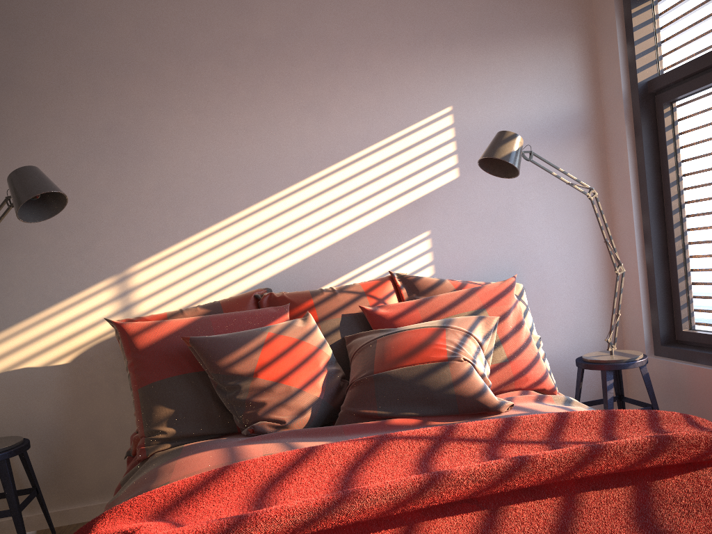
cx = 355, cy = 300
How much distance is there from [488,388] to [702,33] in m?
2.08

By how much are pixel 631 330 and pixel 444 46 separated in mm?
1858

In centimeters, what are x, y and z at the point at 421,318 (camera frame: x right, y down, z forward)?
(29, 7, 268)

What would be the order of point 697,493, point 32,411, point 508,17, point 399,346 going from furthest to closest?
point 508,17
point 32,411
point 399,346
point 697,493

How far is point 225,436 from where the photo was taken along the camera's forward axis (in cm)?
235

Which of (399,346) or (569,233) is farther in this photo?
(569,233)

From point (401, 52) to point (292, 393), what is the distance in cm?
195

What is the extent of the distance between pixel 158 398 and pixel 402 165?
1726 mm

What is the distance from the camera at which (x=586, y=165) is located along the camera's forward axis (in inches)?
135

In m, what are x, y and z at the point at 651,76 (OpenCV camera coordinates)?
(1.54, -1.17, 3.21)

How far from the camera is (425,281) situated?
9.88 feet

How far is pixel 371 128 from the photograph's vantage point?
3.20 m

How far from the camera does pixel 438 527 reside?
4.07ft

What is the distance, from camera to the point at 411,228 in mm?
3259

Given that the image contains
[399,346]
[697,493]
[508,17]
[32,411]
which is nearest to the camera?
[697,493]

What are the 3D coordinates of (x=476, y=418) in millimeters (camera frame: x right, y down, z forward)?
(419, 408, 2140)

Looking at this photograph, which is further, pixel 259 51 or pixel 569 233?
pixel 569 233

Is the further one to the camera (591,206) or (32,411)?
(591,206)

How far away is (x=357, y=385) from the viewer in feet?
7.49

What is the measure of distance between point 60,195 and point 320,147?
128 cm

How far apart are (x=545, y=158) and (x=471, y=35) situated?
0.77m

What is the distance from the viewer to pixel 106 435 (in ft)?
9.88

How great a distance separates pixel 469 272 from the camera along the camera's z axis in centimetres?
333
